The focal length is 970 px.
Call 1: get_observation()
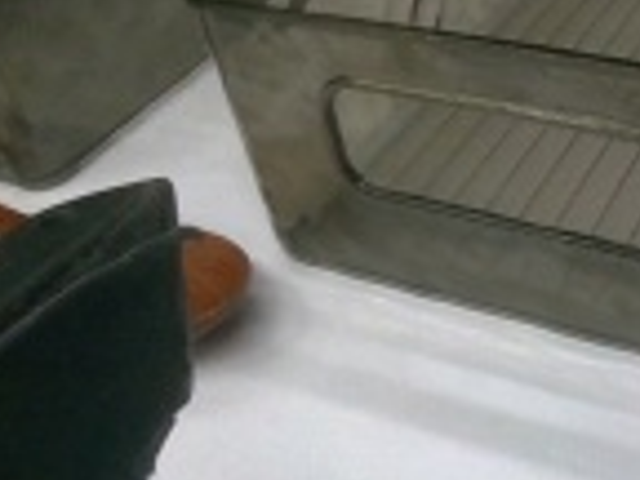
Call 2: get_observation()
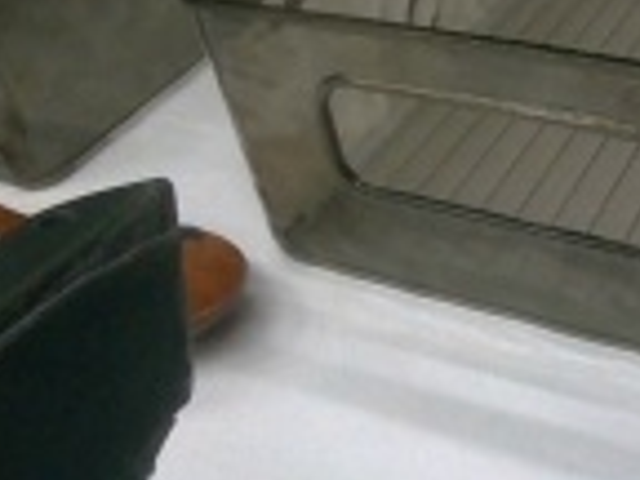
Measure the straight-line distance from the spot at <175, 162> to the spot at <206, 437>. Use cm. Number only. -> 11.2
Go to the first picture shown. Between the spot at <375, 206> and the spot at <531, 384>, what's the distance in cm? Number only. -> 5.4
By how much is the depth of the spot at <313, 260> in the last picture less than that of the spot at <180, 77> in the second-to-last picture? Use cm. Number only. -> 8.8
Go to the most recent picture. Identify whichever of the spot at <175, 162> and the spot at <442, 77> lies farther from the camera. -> spot at <175, 162>
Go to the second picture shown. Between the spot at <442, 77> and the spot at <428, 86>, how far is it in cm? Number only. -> 0.5
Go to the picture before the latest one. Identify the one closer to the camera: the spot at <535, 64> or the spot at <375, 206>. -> spot at <535, 64>
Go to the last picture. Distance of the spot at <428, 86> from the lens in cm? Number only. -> 19.2
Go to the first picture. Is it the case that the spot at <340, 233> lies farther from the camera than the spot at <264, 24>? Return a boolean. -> True
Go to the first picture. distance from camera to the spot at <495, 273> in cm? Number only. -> 21.9
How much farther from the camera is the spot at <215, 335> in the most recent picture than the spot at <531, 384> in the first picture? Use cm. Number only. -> 3.8
